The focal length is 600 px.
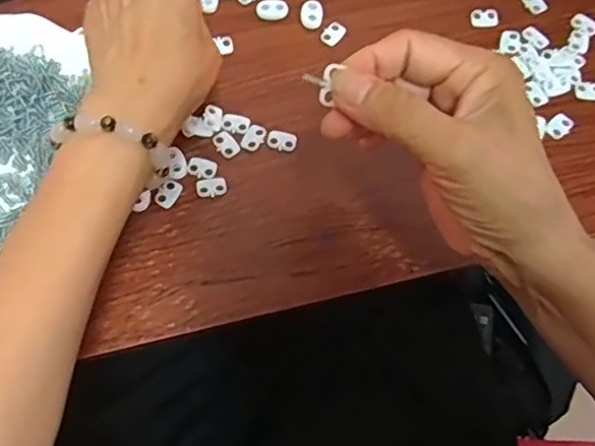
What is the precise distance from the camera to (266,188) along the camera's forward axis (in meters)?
0.390

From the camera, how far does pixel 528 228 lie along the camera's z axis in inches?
10.60

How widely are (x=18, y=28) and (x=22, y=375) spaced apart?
253 millimetres

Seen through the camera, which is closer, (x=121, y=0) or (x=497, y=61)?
(x=497, y=61)

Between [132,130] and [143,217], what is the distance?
0.308 ft

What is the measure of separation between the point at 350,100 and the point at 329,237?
132 millimetres

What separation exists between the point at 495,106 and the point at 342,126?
0.214ft

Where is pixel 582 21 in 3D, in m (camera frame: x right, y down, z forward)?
(0.201, -0.146, 0.459)

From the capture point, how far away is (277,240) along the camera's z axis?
38.0 cm

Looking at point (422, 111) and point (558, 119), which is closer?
point (422, 111)

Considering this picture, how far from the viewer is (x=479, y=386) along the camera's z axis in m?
0.555

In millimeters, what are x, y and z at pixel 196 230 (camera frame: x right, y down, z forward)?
(-65, 4, 373)

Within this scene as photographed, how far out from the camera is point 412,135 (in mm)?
260

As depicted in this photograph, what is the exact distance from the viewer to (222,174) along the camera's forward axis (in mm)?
388

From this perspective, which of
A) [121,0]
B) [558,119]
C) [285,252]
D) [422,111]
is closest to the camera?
[422,111]

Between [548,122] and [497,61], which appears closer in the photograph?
[497,61]

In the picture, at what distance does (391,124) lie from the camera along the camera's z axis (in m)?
0.263

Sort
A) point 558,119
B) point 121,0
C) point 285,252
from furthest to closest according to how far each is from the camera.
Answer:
point 558,119, point 285,252, point 121,0

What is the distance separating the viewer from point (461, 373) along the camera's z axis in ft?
1.828

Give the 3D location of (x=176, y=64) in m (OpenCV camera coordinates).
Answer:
(-0.067, -0.086, 0.318)

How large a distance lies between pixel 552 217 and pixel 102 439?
356 mm

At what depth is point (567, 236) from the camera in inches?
10.95

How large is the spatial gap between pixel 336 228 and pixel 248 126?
3.49 inches
